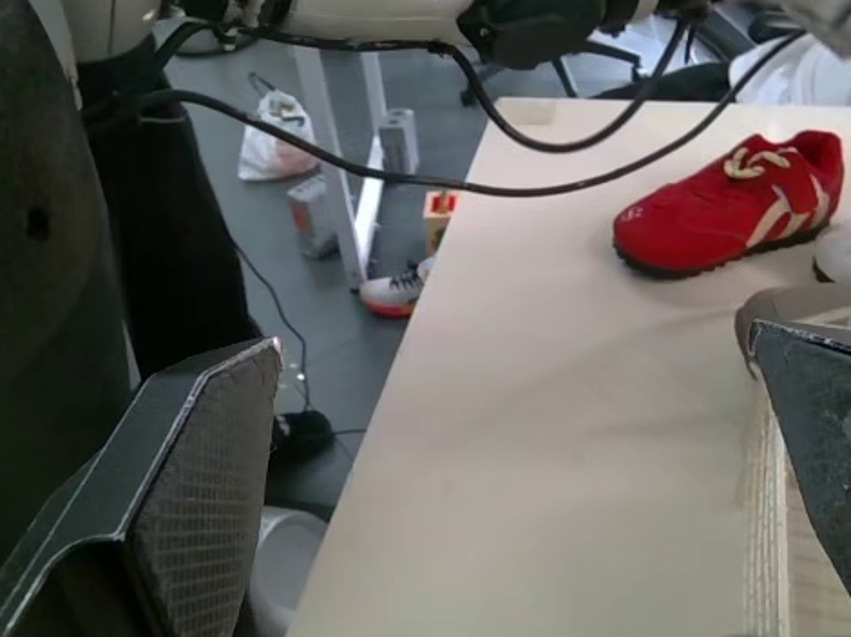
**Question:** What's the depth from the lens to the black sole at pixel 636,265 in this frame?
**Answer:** 46.8 cm

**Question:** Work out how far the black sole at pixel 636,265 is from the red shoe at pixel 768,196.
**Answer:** 9.4 cm

